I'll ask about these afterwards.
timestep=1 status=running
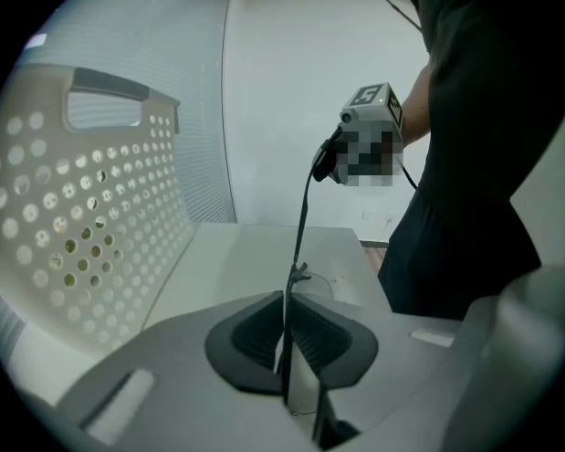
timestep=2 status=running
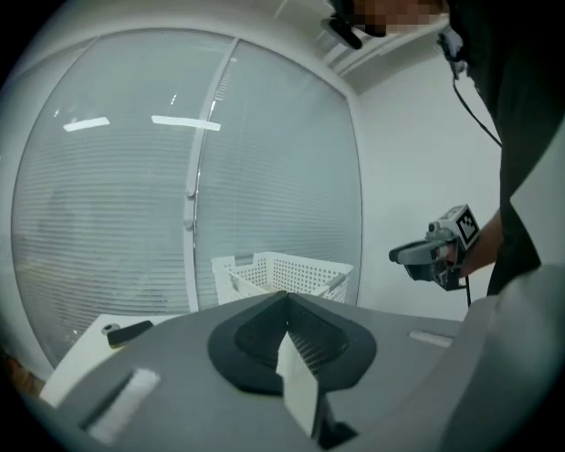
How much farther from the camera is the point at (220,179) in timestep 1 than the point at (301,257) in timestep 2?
37.3 centimeters

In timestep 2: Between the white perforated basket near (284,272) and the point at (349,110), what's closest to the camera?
the white perforated basket near (284,272)

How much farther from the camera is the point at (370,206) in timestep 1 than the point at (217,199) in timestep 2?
66.1 centimeters

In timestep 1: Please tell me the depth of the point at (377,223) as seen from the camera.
approx. 123.4 centimeters

